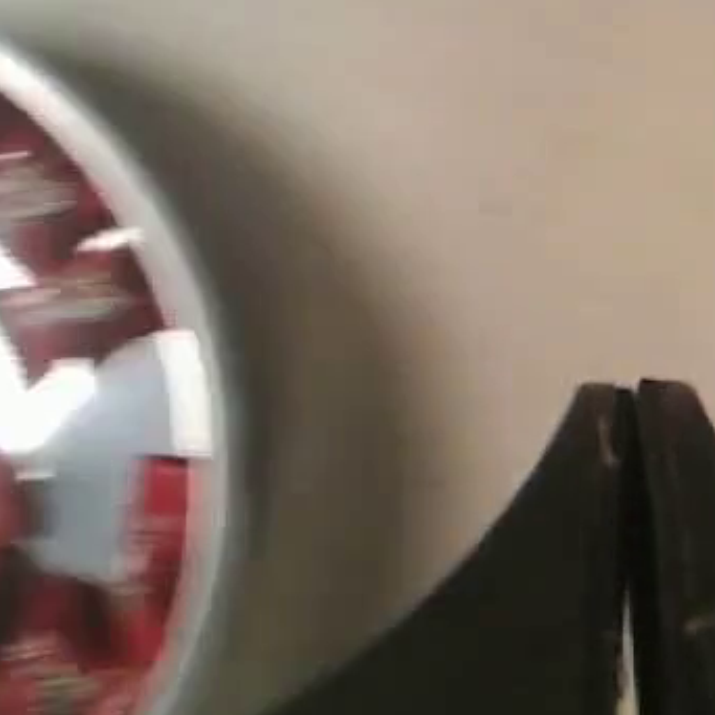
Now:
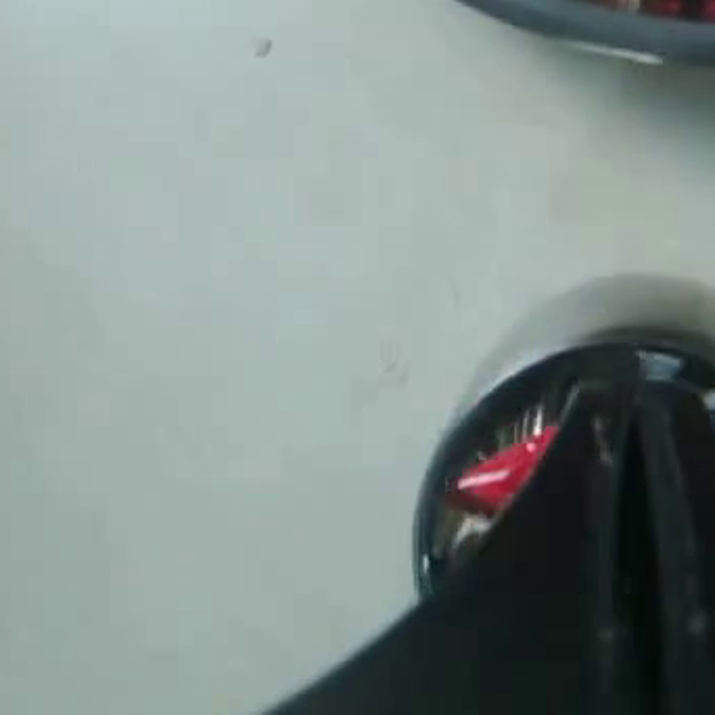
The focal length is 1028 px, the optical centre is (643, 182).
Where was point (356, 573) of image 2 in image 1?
out of view
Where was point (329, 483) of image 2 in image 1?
out of view
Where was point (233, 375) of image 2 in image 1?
out of view
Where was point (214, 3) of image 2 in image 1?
out of view
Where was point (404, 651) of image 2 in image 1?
on the gripper
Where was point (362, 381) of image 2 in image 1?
out of view
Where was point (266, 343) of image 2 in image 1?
out of view
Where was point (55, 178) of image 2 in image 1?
out of view
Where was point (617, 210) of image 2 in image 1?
out of view
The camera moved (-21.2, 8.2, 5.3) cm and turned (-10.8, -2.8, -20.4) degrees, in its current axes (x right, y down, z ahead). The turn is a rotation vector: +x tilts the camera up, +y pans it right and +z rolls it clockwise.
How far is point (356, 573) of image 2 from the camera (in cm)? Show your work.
Match in image 1: out of view, so can't triangulate
Depth by eye ≈ 23.9 cm
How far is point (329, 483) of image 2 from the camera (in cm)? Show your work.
Match in image 1: out of view, so can't triangulate
Depth by eye ≈ 23.9 cm
